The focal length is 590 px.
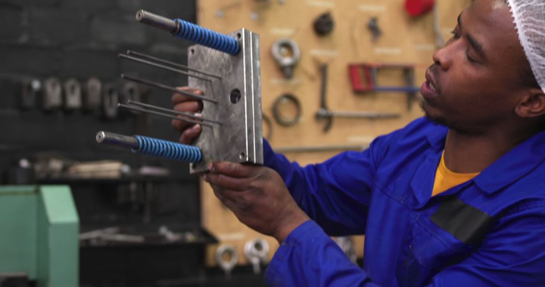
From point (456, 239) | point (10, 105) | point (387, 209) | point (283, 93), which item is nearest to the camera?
point (456, 239)

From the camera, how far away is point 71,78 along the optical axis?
271 centimetres

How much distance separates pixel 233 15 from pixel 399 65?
38.2 inches

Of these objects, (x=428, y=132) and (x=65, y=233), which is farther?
(x=65, y=233)

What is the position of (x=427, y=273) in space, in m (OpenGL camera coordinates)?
(0.27, -0.23, -1.03)

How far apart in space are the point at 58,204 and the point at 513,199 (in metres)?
1.18

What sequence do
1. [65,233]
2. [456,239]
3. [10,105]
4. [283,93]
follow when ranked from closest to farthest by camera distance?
[456,239] → [65,233] → [10,105] → [283,93]

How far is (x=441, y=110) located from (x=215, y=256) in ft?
6.55

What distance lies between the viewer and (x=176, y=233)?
277 centimetres

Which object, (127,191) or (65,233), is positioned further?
(127,191)

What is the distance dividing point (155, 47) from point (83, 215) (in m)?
0.87

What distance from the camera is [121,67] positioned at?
2789 mm

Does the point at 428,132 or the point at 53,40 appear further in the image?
the point at 53,40

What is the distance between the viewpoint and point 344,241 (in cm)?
301

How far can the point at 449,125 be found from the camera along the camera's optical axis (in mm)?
1080

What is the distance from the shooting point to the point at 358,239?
313 centimetres

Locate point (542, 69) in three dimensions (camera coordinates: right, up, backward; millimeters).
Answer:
(451, 124, -988)

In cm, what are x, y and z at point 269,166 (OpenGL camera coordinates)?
(-1, -5, -118)

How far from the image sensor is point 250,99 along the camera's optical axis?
96 centimetres

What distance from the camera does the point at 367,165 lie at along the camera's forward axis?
1294mm

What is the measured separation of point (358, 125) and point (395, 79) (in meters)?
0.37

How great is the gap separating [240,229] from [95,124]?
0.86 m

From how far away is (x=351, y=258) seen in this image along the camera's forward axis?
9.75 ft
